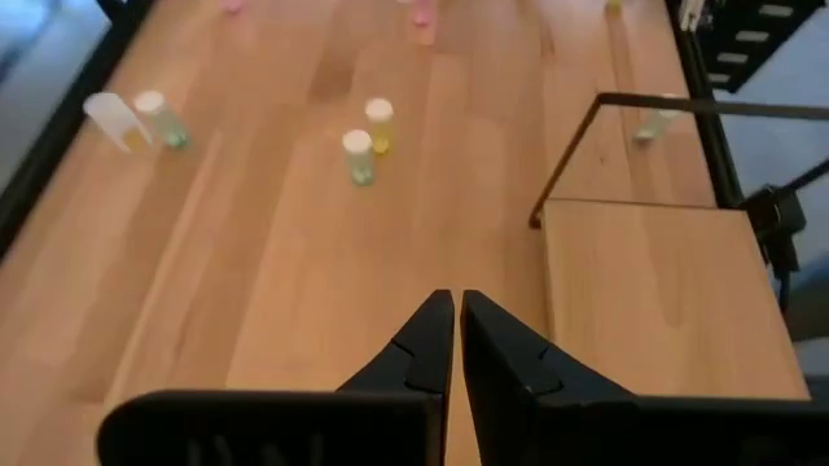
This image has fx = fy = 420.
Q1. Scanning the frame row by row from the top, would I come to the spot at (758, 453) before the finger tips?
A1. No.

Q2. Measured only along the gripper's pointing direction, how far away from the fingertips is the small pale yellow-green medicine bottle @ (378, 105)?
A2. Approximately 0.342 m.

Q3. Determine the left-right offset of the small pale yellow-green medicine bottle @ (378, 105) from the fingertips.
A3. 0.051 m left.

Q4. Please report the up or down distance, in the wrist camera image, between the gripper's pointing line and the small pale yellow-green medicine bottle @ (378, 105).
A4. 0.036 m up.

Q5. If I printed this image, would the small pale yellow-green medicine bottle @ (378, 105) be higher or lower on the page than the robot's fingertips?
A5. Higher.

